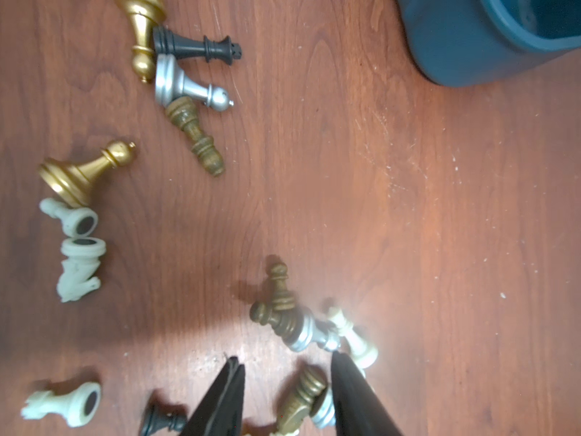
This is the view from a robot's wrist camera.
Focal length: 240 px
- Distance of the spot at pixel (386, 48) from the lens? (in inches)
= 7.6
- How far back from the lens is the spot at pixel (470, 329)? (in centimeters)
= 20.7
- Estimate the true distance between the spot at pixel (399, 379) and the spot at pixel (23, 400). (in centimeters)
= 23.5
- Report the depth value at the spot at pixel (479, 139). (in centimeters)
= 21.4
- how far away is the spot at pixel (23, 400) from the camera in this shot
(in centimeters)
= 12.7
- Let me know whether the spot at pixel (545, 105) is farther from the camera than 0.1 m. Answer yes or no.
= Yes.
